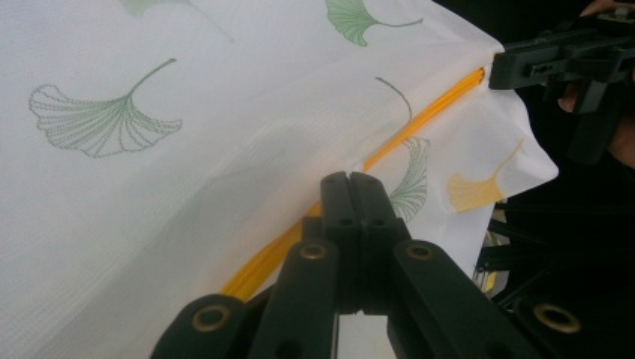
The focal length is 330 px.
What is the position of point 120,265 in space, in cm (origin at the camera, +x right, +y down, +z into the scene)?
(-5.7, 2.5, 9.3)

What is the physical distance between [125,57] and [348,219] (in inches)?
4.92

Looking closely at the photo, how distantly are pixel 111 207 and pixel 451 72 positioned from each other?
154mm

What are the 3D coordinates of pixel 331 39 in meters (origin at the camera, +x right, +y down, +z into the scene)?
(0.008, -0.080, 0.185)

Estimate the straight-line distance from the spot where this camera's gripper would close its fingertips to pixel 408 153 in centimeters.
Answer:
6.0

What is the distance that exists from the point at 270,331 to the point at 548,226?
4.544ft

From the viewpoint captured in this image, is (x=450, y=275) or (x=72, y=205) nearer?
(x=450, y=275)

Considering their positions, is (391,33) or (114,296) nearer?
(114,296)

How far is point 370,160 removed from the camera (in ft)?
0.46

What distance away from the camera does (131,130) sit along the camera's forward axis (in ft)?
0.44

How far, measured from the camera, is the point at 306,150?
12.3 centimetres

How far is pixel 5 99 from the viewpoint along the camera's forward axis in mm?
114

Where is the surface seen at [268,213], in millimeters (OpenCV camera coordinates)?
(-17, 12, 115)

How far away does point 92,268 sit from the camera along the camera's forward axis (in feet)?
0.30

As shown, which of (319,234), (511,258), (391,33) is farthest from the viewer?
(511,258)

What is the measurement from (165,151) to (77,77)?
4.7 cm

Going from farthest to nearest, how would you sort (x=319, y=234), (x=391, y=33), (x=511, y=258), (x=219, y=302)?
(x=511, y=258)
(x=391, y=33)
(x=319, y=234)
(x=219, y=302)

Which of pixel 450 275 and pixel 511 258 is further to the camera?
pixel 511 258

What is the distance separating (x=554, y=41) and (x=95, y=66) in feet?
0.75

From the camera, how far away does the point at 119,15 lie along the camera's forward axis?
0.14m

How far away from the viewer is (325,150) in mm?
124

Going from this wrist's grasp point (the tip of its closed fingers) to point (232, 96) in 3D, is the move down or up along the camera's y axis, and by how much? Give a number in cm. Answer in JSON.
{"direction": "up", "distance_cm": 4.9}

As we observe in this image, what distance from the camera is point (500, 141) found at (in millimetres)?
172

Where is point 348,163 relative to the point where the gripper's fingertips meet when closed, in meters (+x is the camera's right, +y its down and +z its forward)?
(0.003, -0.014, 0.016)

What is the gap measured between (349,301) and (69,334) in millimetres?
73

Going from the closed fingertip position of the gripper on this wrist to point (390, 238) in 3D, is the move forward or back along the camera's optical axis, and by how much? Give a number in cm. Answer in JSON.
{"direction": "back", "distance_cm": 3.5}

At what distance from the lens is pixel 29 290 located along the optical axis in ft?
0.28
